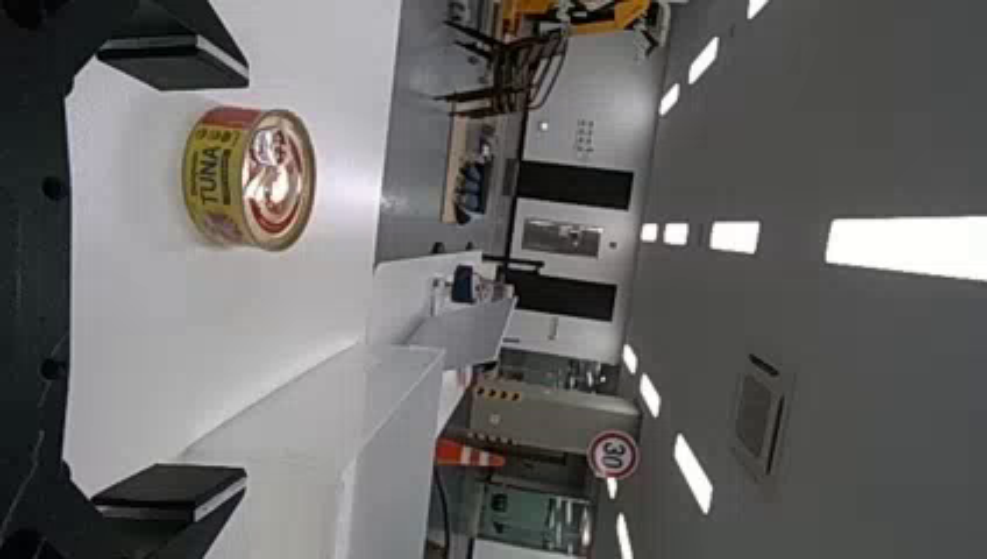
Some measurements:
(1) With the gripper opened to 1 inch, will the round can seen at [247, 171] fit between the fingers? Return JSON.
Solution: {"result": false}
